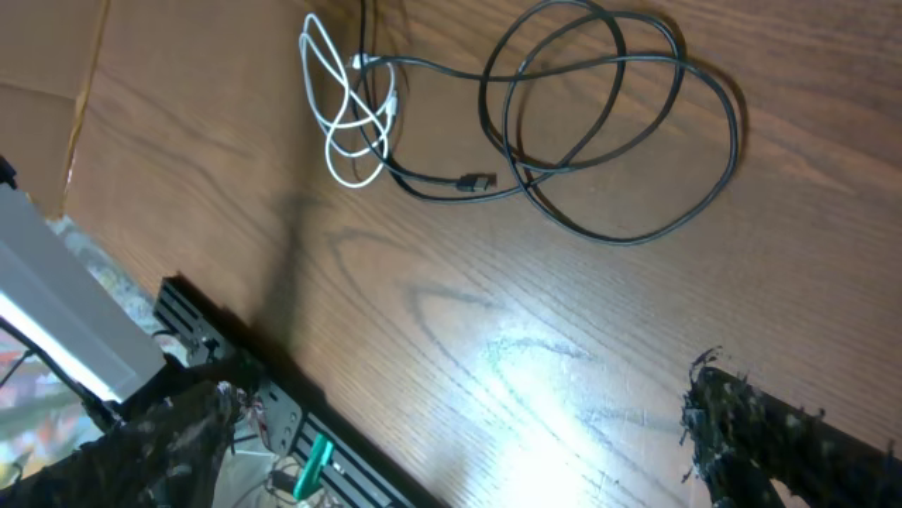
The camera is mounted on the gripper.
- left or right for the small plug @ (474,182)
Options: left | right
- right
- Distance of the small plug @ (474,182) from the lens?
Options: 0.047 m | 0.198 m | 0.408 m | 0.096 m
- 0.408 m
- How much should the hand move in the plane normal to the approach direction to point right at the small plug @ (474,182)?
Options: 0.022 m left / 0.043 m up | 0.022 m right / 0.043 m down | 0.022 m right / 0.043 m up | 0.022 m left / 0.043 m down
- 0.022 m right / 0.043 m down
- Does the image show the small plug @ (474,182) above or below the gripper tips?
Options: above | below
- above
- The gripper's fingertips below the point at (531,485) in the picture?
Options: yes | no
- no
